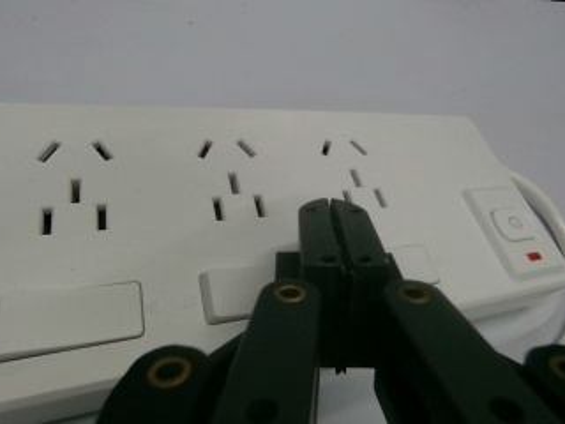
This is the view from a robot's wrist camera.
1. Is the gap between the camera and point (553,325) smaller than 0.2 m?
yes
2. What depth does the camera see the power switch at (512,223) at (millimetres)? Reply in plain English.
The distance between the lens and the power switch at (512,223) is 141 mm.
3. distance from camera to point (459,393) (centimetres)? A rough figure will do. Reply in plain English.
Point (459,393) appears at a camera distance of 5 cm.
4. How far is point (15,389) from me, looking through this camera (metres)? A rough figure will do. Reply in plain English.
The distance from the camera to point (15,389) is 0.08 m.
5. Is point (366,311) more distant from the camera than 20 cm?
no
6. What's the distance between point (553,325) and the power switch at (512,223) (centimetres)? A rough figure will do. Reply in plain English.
The estimated distance from the power switch at (512,223) to point (553,325) is 5 cm.
